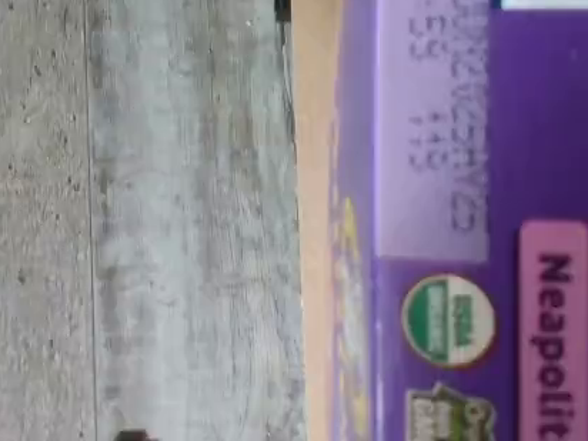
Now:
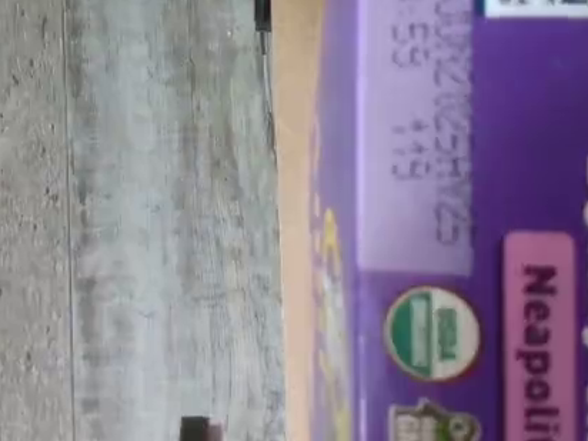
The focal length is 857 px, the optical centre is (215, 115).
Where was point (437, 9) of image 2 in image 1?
[454, 1]
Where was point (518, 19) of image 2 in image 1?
[535, 11]
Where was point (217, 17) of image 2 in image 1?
[237, 8]
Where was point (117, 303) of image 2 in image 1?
[139, 291]
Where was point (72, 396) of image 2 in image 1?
[94, 383]
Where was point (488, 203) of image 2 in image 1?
[504, 192]
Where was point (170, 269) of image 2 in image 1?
[190, 258]
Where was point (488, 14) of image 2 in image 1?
[505, 7]
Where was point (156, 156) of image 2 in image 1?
[176, 146]
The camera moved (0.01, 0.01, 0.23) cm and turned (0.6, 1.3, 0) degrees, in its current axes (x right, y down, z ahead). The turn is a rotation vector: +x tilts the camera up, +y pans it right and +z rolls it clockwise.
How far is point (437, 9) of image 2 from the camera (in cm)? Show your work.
Same point in image 1: (454, 1)
Lens distortion: small
Corrected for the turn = (454, 1) rotated by (-0.6, -1.3, 0) degrees = (433, 11)
Shift in x = 433 - 437 = -4 px, too small to triangulate
Estimated depth ≈ 9.5 cm
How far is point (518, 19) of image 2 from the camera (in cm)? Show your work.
Same point in image 1: (535, 11)
Lens distortion: small
Corrected for the turn = (535, 11) rotated by (-0.6, -1.3, 0) degrees = (513, 21)
Shift in x = 513 - 518 = -5 px, too small to triangulate
Estimated depth ≈ 9.4 cm
